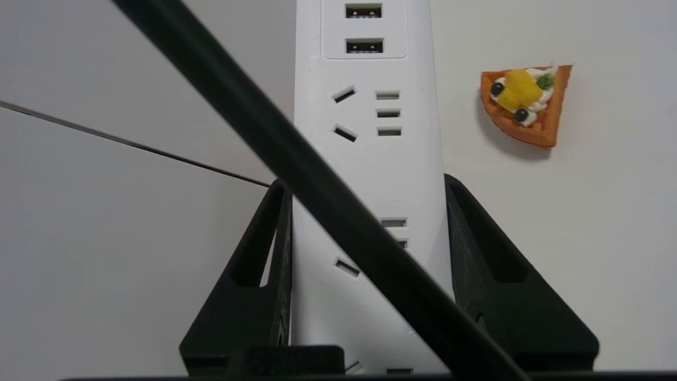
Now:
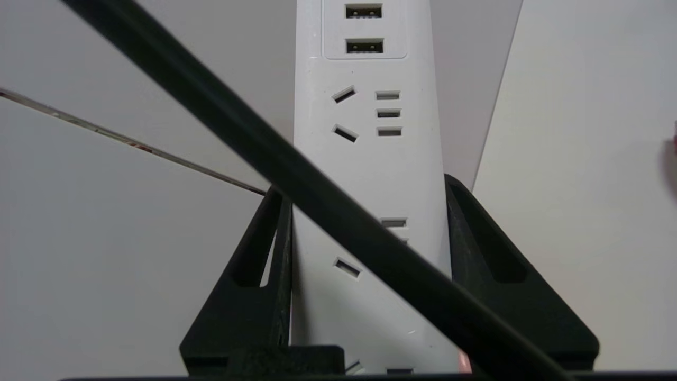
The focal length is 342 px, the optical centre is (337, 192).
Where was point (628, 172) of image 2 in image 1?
[459, 114]
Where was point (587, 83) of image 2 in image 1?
[435, 41]
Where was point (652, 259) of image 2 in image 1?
[472, 179]
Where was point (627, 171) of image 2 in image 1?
[459, 113]
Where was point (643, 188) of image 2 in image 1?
[468, 125]
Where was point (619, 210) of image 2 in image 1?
[453, 144]
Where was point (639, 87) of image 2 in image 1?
[467, 45]
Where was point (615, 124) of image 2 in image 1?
[452, 75]
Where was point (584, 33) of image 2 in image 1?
out of view
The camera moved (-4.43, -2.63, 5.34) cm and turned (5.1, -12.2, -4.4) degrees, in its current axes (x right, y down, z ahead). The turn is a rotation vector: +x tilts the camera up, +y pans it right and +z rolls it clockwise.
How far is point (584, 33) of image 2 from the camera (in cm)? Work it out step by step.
In image 1: out of view, so can't triangulate
Depth ≈ 41.7 cm
